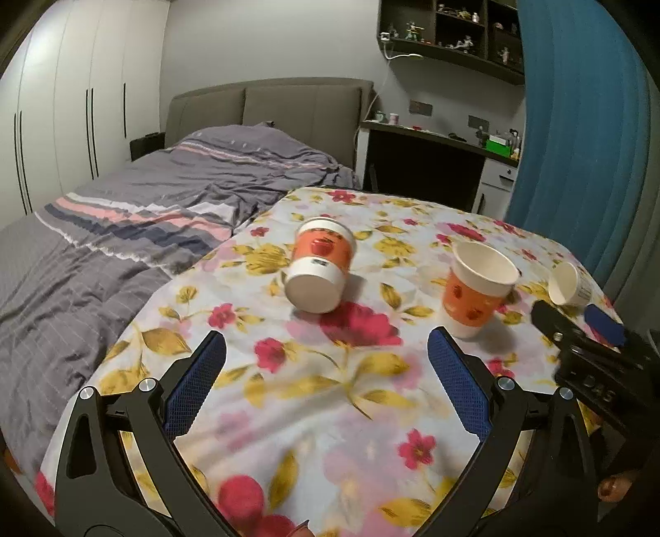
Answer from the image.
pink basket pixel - not visible
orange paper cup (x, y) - column 321, row 264
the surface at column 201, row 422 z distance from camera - 13.4 centimeters
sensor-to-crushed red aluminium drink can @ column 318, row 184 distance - can't see any crushed red aluminium drink can
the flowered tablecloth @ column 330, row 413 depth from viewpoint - 15.7 centimeters
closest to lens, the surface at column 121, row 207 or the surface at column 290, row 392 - the surface at column 290, row 392
